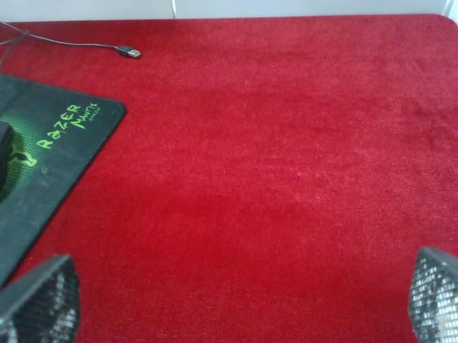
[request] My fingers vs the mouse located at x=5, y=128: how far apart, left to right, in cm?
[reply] Left 23.0 cm.
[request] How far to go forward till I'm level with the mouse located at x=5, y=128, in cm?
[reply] 35.5 cm.
